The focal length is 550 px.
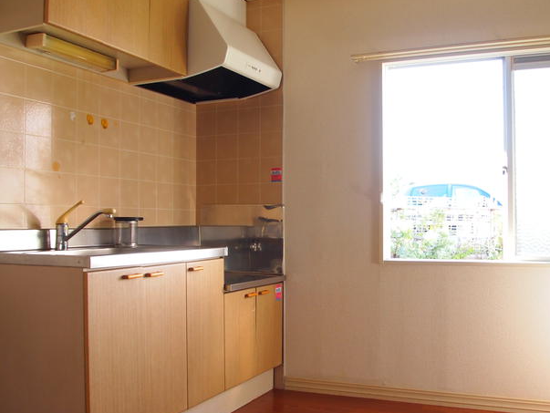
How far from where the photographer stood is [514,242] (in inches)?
123

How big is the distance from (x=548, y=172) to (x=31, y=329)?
2764 millimetres

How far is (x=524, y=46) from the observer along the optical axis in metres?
3.07

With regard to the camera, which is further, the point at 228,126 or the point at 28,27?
the point at 228,126

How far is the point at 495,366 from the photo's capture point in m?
3.08

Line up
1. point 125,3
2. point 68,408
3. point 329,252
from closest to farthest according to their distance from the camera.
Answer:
point 68,408 < point 125,3 < point 329,252

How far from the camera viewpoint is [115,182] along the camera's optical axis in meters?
3.25

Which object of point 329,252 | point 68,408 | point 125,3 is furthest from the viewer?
point 329,252

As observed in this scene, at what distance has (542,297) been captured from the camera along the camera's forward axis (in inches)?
118

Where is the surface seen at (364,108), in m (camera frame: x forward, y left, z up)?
(3.49, -0.58, 0.63)

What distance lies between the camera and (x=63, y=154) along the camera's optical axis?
2948mm

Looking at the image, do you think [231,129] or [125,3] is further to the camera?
[231,129]

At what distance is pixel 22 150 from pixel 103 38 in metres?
0.66

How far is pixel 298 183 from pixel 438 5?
1405 mm

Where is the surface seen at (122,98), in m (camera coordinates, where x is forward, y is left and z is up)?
(3.32, 0.87, 0.62)

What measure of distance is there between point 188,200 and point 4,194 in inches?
53.1

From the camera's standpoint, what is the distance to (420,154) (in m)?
3.40

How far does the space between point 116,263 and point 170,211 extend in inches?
51.1

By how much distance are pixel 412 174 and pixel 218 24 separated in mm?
1470

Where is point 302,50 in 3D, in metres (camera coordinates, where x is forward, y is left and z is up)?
(3.67, -0.19, 1.03)

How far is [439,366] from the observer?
322 cm

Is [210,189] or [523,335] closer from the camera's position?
[523,335]

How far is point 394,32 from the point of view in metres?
3.41
